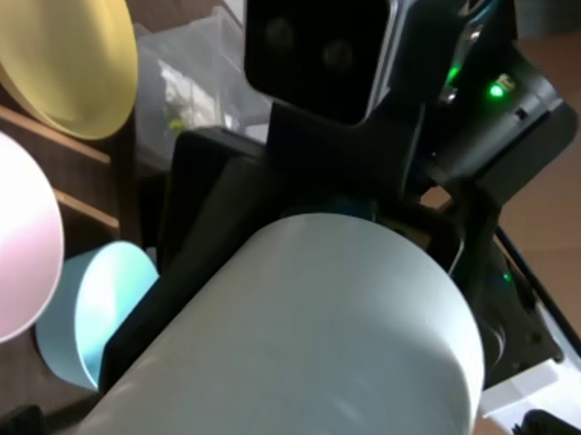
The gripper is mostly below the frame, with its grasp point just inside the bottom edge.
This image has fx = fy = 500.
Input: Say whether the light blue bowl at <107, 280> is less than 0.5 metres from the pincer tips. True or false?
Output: True.
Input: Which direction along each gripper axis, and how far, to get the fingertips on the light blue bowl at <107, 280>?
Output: Left: 0.146 metres, down: 0.127 metres and forward: 0.292 metres.
